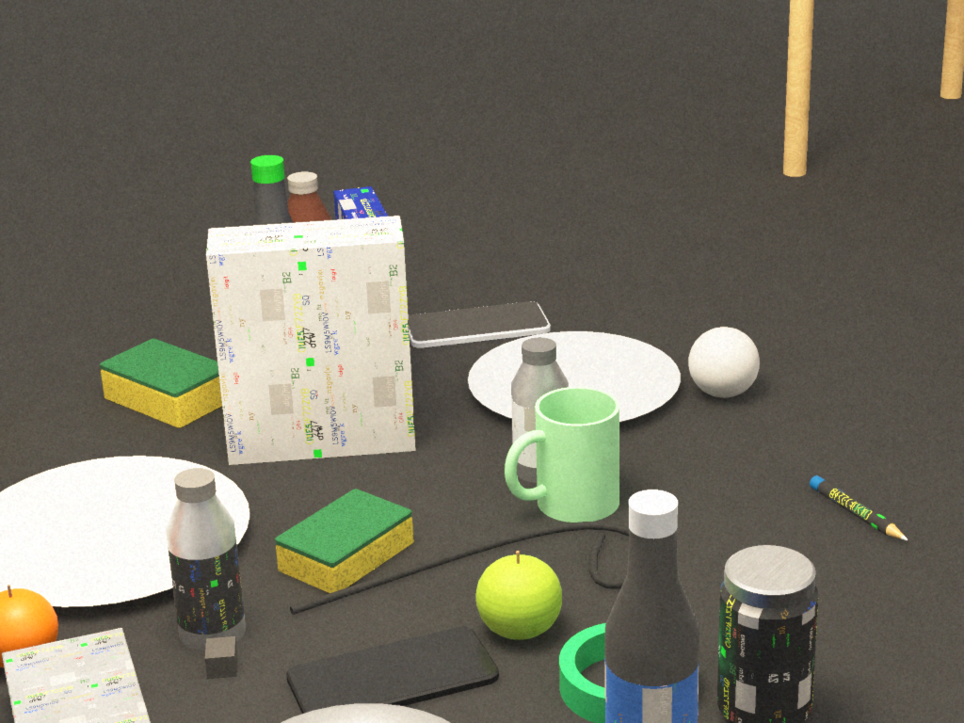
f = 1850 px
Operator: how wide the box at pixel (x=312, y=339) is (feet)? Just the number.
Robot: 0.5
Operator: Which would the camera see as farther away: the phone at pixel (x=395, y=672) or the sponge at pixel (x=163, y=382)?
Robot: sponge
Operator: Depth of the box at pixel (x=312, y=339) from the viewer (feet)? Just the number.
Robot: 5.3
